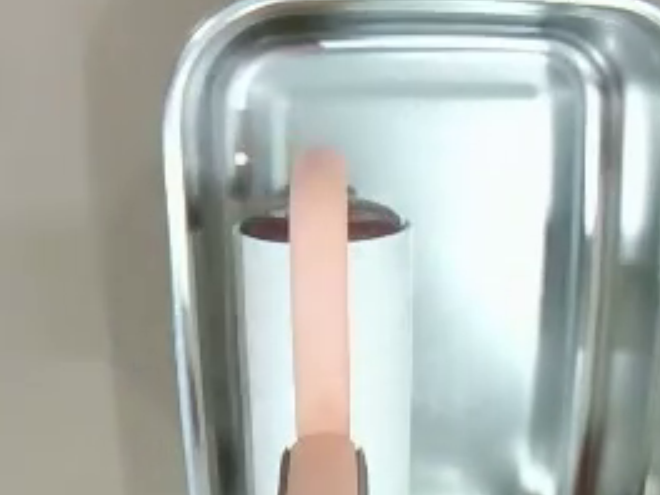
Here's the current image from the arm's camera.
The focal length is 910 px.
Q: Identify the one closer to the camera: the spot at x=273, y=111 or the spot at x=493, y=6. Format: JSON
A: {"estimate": "spot at x=493, y=6"}
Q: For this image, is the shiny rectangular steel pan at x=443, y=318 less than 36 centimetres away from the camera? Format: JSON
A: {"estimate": true}
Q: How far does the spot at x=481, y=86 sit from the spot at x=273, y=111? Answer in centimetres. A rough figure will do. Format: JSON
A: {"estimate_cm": 6}
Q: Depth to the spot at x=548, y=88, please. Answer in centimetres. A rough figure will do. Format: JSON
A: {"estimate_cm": 25}
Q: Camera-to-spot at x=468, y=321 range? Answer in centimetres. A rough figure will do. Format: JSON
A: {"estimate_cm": 27}
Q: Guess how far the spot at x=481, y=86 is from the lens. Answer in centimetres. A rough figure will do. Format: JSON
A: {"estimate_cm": 25}
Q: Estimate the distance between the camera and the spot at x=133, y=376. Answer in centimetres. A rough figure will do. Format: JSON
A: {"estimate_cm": 26}
